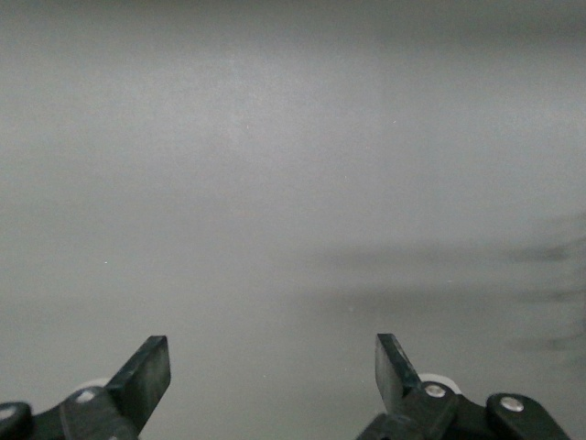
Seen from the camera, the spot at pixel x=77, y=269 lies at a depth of 572 mm.
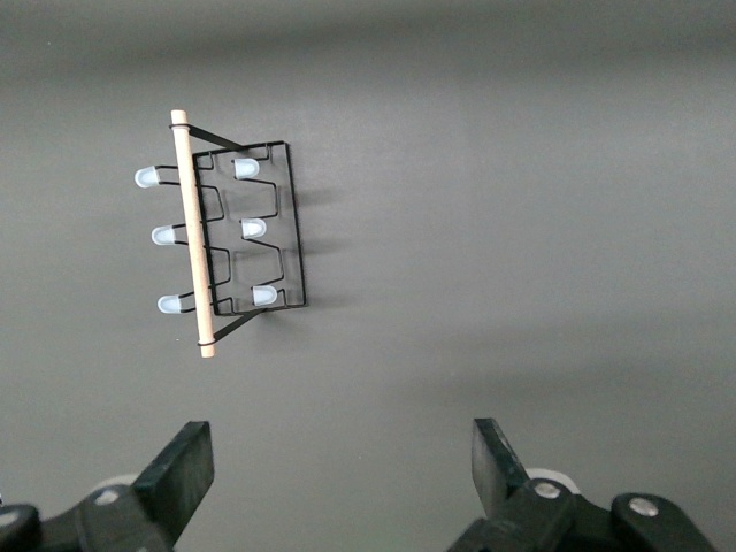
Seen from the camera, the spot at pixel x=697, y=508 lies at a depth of 631 mm.
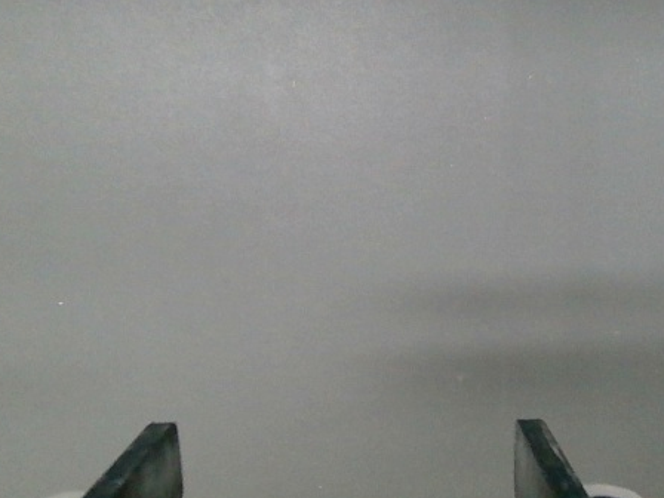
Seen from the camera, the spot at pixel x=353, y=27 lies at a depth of 513 mm.
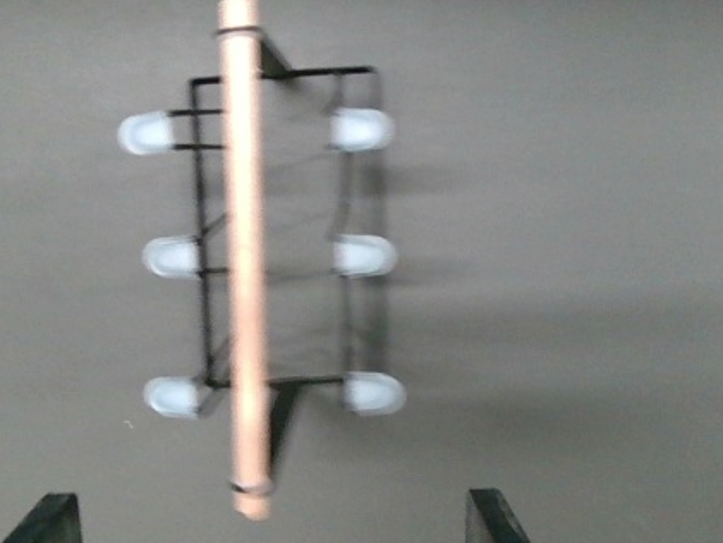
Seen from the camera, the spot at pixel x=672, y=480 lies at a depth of 512 mm.
